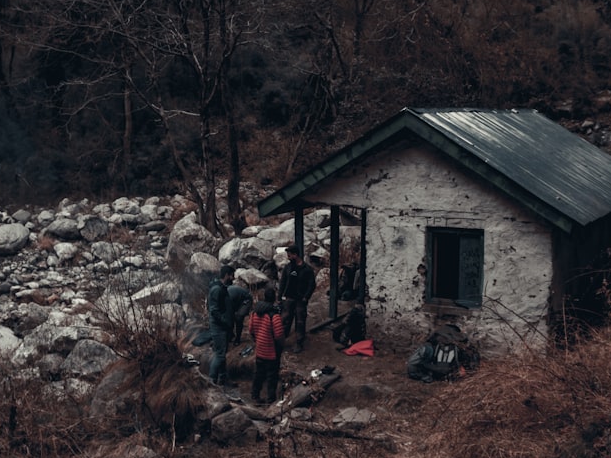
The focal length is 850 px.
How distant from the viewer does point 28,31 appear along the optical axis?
26.7 metres

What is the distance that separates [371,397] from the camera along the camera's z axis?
36.3ft

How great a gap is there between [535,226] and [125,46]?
16711mm

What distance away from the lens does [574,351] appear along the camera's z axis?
34.7ft

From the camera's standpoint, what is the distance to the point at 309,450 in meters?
8.75

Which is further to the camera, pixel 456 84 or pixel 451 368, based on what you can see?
pixel 456 84

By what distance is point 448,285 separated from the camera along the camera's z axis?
44.1 feet

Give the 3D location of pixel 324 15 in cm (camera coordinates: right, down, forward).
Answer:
(54, -616, 2461)

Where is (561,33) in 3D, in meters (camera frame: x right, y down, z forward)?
(7.62, -5.84, 25.90)

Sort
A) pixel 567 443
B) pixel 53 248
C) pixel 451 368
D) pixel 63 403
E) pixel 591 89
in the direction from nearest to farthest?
pixel 567 443
pixel 63 403
pixel 451 368
pixel 53 248
pixel 591 89

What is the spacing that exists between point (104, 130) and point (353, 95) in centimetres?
925

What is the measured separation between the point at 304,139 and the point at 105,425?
16075 mm

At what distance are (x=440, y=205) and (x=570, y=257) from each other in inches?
80.1

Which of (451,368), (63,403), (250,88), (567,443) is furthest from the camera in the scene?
(250,88)

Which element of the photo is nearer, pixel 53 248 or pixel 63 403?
pixel 63 403

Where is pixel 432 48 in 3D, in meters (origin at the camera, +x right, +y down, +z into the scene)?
(3.79, -5.41, 25.74)

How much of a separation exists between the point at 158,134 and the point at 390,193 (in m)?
17.0

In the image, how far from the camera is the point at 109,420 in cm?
944

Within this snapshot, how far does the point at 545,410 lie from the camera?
8008 millimetres

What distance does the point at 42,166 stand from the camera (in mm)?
26886

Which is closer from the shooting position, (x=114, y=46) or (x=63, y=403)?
(x=63, y=403)

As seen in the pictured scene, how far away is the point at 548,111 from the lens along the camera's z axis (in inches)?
958

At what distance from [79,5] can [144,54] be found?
9.81 ft
